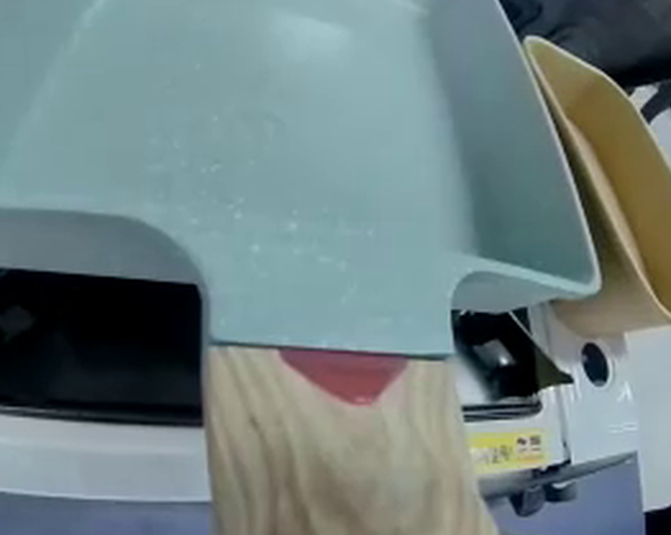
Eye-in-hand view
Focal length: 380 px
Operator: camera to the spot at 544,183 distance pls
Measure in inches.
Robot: Around 5.0in
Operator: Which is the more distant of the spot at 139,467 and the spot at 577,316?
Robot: The spot at 577,316
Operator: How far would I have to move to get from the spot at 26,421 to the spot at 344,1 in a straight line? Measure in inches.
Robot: Around 8.1in
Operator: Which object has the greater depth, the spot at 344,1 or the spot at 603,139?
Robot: The spot at 603,139
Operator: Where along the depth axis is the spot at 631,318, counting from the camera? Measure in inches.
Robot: Around 5.6in
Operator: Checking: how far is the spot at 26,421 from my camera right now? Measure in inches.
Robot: Around 3.4in
